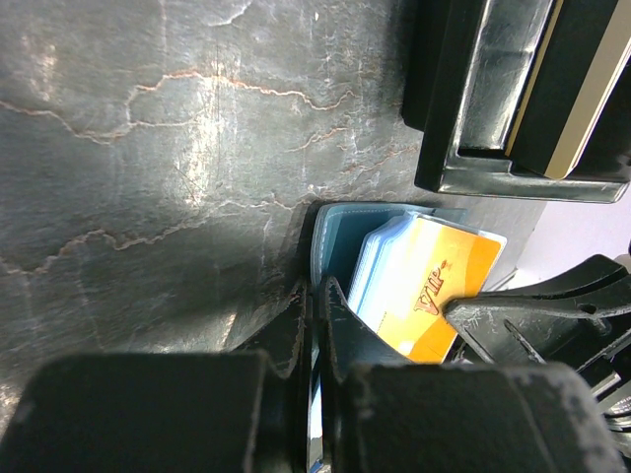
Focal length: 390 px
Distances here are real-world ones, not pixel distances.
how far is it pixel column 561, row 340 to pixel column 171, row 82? 24.9 centimetres
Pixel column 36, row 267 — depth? 7.3 centimetres
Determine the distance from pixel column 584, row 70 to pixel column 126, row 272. 12.9 centimetres
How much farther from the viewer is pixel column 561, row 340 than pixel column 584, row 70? 12.6 centimetres
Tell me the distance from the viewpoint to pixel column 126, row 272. 8.9 centimetres
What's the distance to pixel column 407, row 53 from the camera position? 13.8 centimetres
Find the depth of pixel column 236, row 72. 8.8 centimetres
